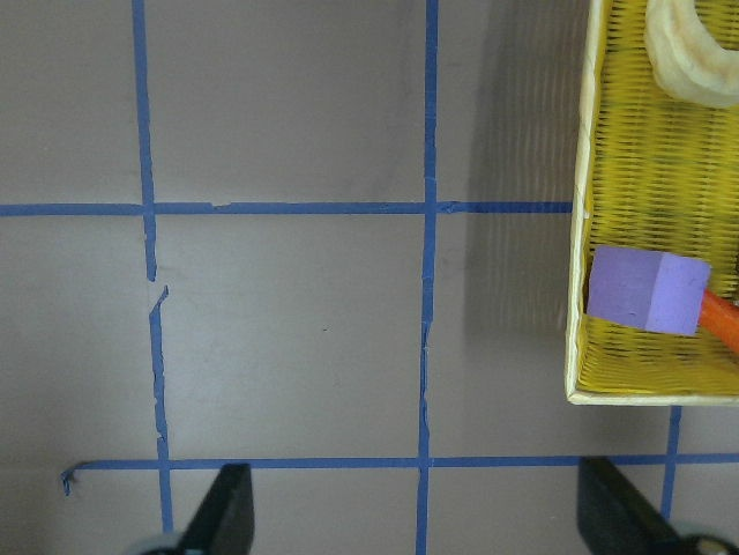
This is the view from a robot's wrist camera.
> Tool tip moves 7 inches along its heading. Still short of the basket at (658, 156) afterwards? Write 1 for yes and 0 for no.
1
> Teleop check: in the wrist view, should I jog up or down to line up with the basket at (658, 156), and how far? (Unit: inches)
Up 5.1 inches.
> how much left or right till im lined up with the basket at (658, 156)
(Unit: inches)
Right 9.0 inches.
